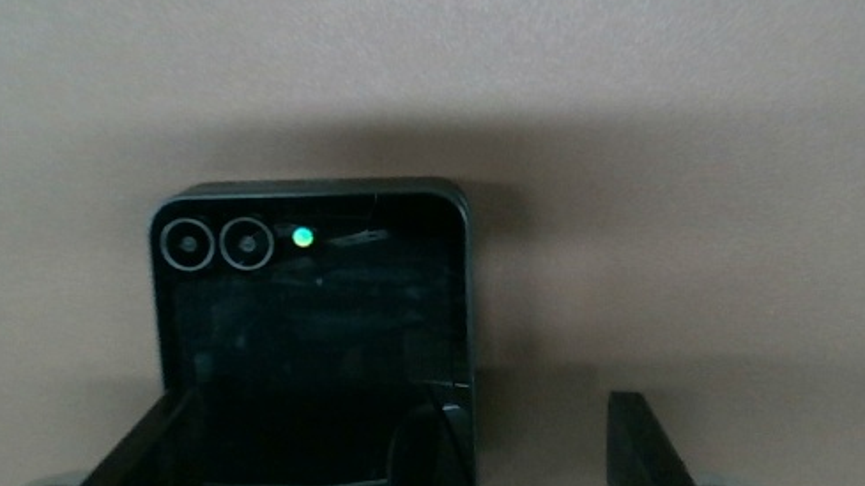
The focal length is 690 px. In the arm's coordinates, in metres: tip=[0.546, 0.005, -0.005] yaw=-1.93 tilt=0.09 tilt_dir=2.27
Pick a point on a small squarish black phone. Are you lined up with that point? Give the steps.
Small squarish black phone: at (315, 296)
Spot straight below the gripper: (406, 408)
Error right in the picture ≈ -0.017 m
Error up in the picture ≈ 0.035 m
Picture right, in the arm's axes = (cos(yaw), sin(yaw)) = (cos(-1.93), sin(-1.93)) = (-0.352, -0.936)
Picture up, in the arm's axes = (-sin(yaw), cos(yaw)) = (0.936, -0.352)
Move = error right × picture right + error up × picture up = -0.017 × (-0.352, -0.936) + 0.035 × (0.936, -0.352) = (0.039, 0.004) m
Goal = tip + move = (0.546, 0.005) + (0.039, 0.004) = (0.585, 0.009) m
Distance to move = √(0.039² + 0.004²) = 0.039 m
Lined up (within 0.02 m)? 0.039 ≥ 0.02, so no
